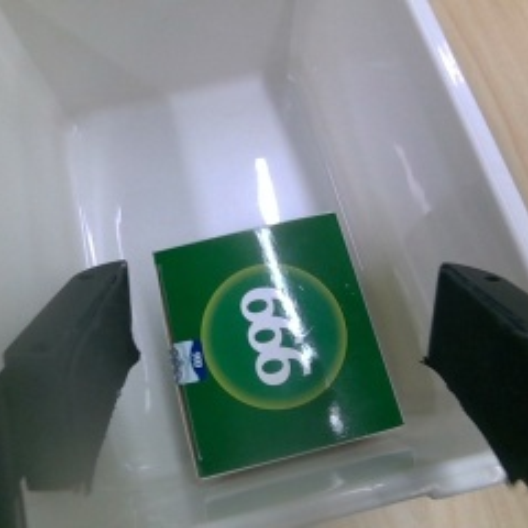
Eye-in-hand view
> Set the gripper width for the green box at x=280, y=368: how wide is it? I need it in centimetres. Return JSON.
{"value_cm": 7.1}
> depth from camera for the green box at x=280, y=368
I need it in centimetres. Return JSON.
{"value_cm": 16.8}
